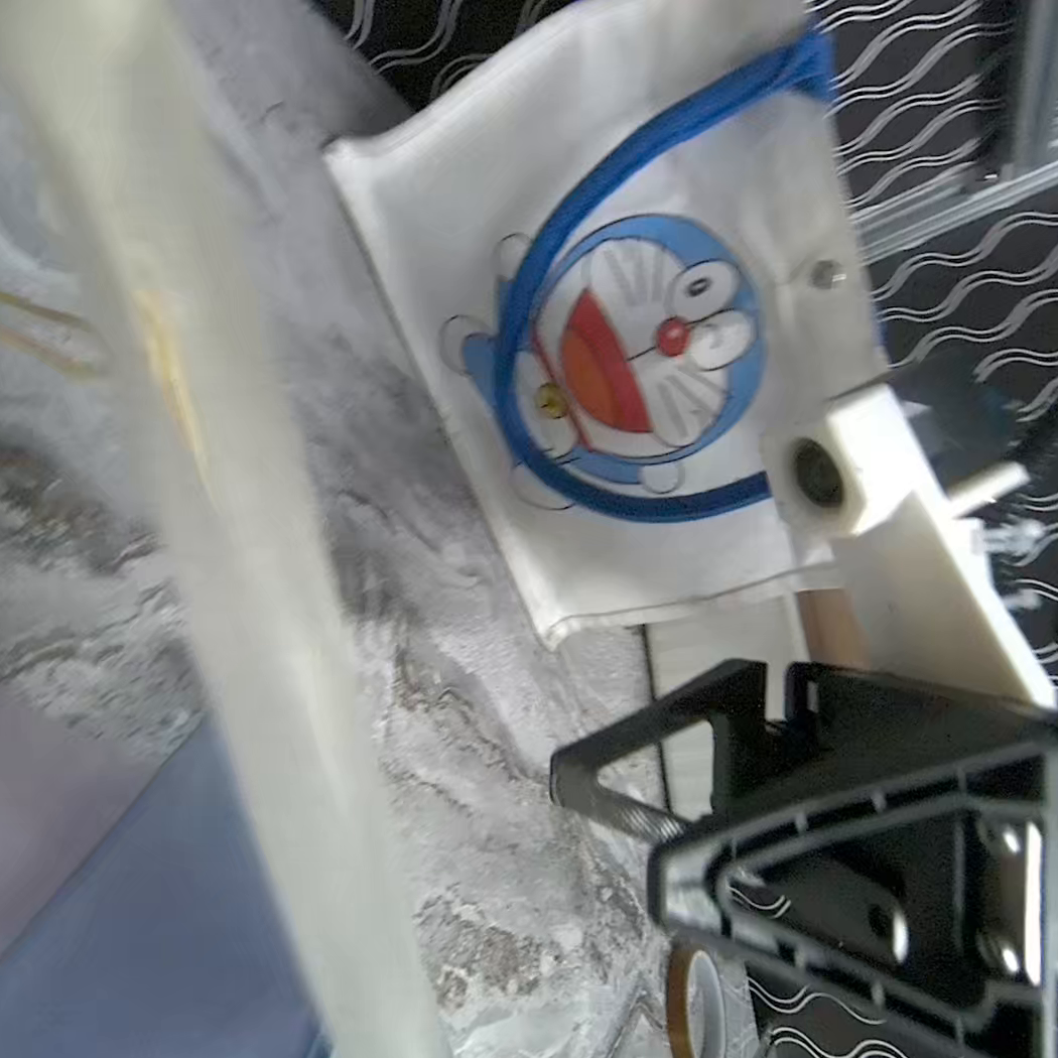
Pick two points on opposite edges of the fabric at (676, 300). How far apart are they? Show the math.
Real size: about 20.1 cm
Endpoints: (416, 359), (853, 261)
Size in the image = sqrt((853 - 416)^2 + (359 - 261)^2) = 448 px
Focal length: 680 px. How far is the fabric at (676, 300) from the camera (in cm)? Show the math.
Distance from the camera = focal length * real size / size in the image = 680 * 20.1 / 448 = 30.5 cm
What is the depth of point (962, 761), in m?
0.141
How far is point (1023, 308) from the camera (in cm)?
64.4
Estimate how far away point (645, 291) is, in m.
0.305
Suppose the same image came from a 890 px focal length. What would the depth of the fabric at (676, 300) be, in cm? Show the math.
Distance from the camera = focal length * real size / size in the image = 890 * 20.1 / 448 = 39.9 cm
